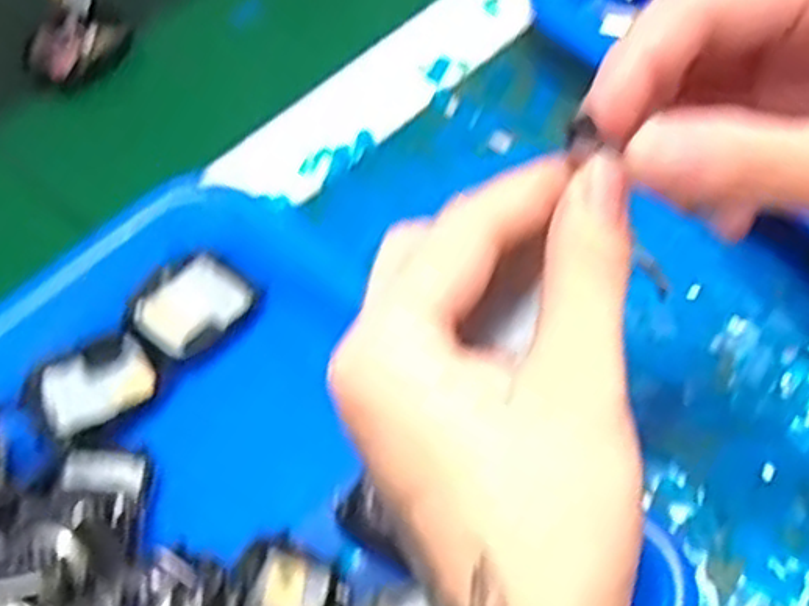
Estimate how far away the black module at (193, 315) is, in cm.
36.3
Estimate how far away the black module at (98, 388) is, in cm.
34.8
